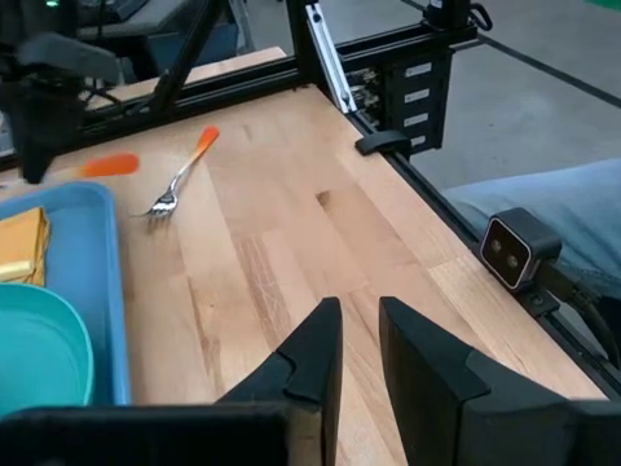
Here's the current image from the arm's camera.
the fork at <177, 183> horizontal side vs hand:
left
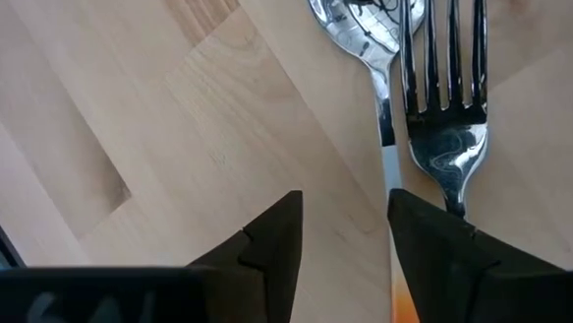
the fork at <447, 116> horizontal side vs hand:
right
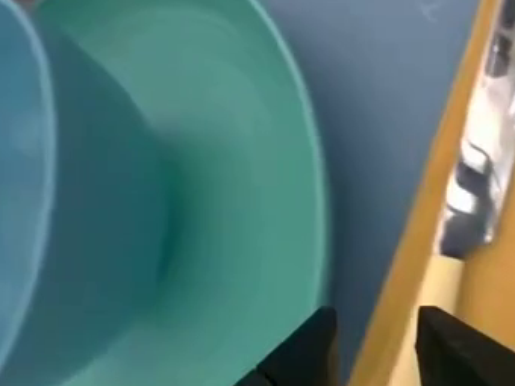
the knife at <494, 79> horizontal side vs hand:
right
